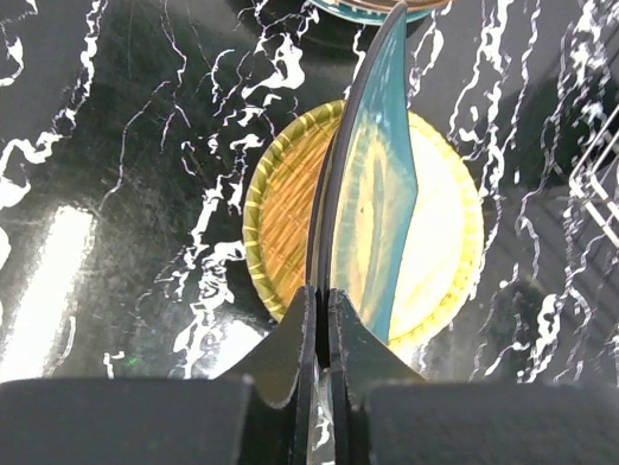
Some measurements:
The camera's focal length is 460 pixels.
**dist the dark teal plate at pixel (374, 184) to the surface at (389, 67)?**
4.8 centimetres

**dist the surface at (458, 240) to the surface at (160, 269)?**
21.8 centimetres

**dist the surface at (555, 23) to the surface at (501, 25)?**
6.4 centimetres

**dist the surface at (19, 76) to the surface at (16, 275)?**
12.1 centimetres

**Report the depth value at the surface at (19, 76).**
28.7 centimetres

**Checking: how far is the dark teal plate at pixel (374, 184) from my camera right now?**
19.6 centimetres

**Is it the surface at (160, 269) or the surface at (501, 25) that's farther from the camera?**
The surface at (501, 25)

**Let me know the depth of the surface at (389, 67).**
18.8 centimetres

